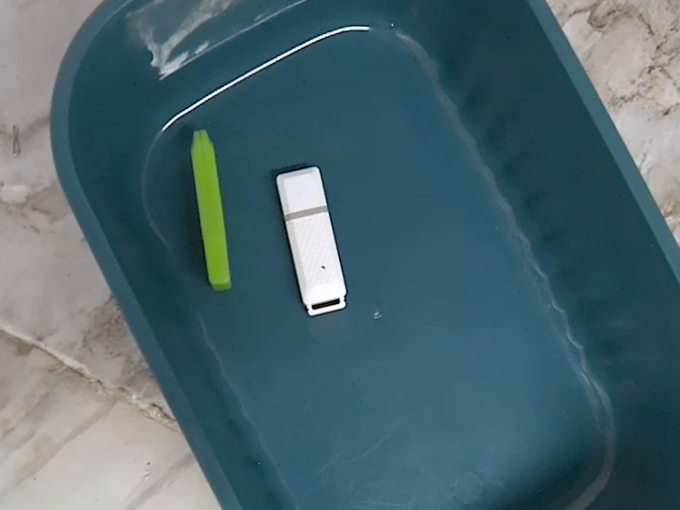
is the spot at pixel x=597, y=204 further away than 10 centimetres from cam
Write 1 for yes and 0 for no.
1
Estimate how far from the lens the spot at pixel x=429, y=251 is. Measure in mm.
263 millimetres
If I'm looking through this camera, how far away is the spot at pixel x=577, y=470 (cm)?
25.5 centimetres
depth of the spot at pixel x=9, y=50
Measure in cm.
25.9 centimetres
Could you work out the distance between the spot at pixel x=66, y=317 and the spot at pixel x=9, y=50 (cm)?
10.6 centimetres
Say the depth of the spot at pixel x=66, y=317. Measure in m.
0.244 metres
